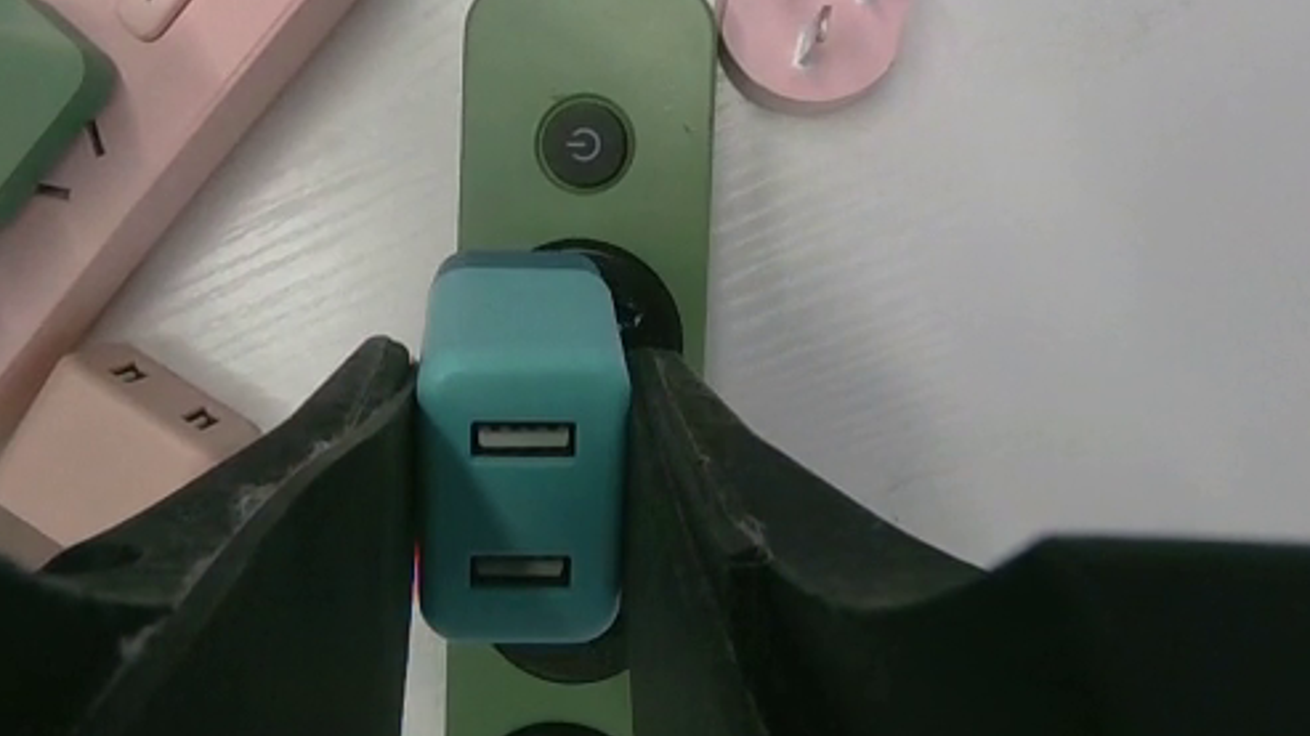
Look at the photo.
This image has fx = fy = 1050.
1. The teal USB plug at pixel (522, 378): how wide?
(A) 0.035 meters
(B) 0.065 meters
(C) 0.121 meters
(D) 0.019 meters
D
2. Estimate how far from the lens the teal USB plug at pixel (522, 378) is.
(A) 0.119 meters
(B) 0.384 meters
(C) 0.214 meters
A
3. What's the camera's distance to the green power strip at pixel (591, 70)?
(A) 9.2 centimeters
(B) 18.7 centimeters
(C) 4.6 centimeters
B
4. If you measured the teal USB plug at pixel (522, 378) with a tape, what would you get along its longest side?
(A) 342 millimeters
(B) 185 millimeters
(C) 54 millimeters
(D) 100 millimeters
C
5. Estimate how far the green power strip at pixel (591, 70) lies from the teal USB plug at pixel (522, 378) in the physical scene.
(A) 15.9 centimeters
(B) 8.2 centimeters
B
